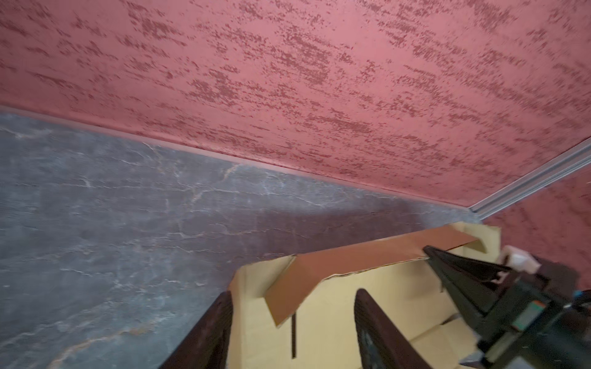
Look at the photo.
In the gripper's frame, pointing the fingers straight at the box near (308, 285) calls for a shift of 12 millimeters right and 56 millimeters down.
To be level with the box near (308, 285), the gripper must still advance 52 millimeters.
